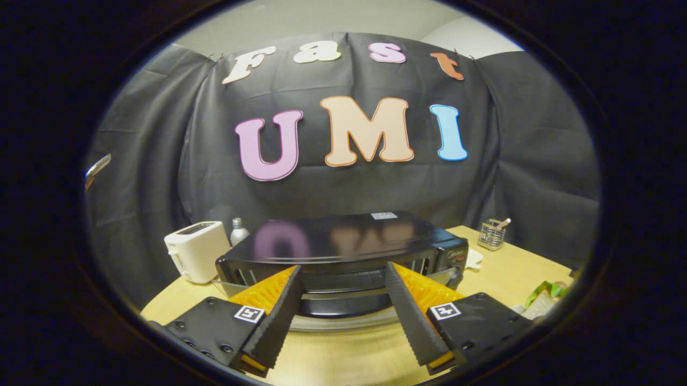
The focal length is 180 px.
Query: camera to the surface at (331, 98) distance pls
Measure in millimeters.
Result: 564 millimeters.
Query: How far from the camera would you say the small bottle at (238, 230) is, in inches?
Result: 16.4 inches.
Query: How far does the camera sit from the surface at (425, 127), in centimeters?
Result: 62.4 centimeters.
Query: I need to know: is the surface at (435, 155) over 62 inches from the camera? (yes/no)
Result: No.
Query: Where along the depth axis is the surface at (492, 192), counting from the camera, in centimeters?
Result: 75.2 centimeters.
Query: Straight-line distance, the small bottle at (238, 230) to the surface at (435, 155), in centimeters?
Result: 77.1 centimeters.
